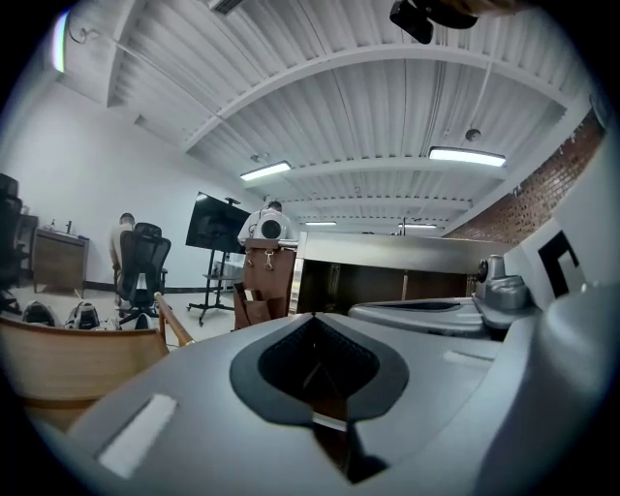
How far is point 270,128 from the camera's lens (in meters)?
1.814

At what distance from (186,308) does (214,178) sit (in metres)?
2.633

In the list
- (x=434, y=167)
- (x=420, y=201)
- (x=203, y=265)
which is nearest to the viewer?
(x=434, y=167)

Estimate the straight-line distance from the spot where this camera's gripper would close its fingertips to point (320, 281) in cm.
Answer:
50.0

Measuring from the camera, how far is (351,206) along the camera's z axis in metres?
4.282

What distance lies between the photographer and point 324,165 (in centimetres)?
257.7

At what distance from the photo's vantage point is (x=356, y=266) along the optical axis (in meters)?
0.750

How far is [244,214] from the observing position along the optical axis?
221.7 cm

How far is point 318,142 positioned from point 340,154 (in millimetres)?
455

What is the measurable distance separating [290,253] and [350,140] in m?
2.314

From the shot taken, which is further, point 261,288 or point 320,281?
point 320,281

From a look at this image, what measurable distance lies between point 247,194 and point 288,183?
1222mm

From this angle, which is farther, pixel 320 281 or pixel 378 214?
pixel 378 214

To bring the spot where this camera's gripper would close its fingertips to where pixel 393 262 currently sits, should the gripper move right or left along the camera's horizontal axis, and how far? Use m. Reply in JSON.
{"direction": "right", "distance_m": 0.183}

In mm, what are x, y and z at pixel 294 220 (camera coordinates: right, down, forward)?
(-559, -922, 5305)

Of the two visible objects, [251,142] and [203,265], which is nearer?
[251,142]

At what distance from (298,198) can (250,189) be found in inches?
56.06

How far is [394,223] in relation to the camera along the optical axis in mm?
4208

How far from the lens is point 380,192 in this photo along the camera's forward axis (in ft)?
10.670

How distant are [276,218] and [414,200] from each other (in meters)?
3.550

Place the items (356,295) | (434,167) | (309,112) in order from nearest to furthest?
(356,295) < (309,112) < (434,167)

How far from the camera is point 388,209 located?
401.1 centimetres

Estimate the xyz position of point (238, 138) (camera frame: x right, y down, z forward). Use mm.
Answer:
(-1216, -1834, 2006)

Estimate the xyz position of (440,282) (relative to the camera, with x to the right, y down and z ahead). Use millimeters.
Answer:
(630, 180, 555)

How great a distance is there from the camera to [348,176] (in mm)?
2868

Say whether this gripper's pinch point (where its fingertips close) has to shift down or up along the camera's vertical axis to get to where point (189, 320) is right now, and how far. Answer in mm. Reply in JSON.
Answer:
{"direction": "down", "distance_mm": 935}

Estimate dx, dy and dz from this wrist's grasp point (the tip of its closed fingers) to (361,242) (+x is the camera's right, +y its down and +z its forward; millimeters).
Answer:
(118, -60, 234)
